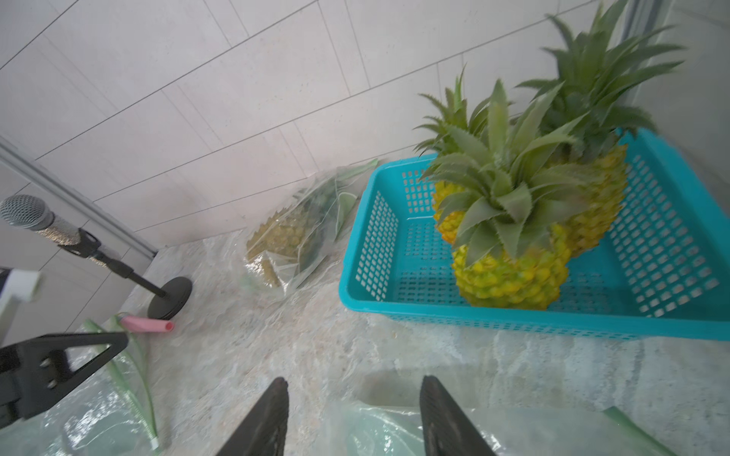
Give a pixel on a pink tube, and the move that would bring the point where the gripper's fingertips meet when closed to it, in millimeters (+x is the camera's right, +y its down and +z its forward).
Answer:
(145, 324), offset (-468, 121, 480)

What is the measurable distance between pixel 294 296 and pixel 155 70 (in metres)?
0.45

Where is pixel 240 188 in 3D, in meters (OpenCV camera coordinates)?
(-0.283, -0.123, 0.637)

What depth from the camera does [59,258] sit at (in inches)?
26.42

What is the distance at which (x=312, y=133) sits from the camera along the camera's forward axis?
0.51m

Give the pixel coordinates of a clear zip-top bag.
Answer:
[316, 257]

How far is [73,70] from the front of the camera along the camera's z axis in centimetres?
46.8

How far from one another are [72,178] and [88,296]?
30.1cm

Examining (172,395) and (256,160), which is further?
(256,160)

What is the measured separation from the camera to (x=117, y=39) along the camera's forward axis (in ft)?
1.39

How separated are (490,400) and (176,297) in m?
0.67

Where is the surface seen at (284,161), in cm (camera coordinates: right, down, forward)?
(-15.3, -16.5, 56.5)

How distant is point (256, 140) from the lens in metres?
0.53

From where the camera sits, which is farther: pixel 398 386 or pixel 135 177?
pixel 135 177

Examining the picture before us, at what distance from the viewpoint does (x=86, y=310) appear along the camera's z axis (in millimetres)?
705

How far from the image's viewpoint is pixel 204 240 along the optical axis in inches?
29.75

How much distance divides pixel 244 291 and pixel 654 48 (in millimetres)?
641

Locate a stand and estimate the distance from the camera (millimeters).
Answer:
(145, 282), 589 millimeters

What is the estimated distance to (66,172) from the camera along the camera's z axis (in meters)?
0.65

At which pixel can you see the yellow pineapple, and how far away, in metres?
(280, 236), 0.428 metres

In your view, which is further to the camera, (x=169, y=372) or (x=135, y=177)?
(x=135, y=177)

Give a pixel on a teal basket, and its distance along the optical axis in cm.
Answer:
(375,236), 41.9 cm
